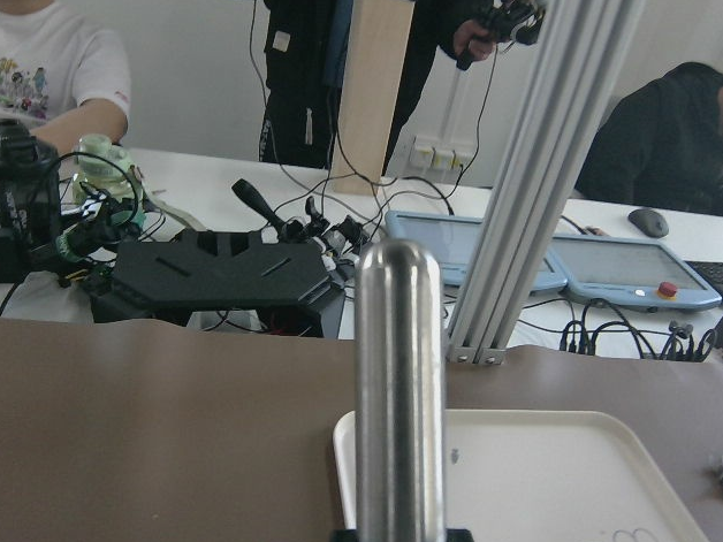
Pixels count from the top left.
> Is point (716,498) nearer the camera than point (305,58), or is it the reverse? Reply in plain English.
Point (716,498) is the nearer one.
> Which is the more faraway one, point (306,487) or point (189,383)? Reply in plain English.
Point (189,383) is further.
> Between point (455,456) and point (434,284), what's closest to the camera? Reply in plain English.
Point (434,284) is the nearer one.
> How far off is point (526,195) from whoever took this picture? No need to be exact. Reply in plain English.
49 cm.
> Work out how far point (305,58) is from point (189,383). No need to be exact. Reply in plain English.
Roughly 90 cm.
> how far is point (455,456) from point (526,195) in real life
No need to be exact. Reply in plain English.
It comes to 26 cm.
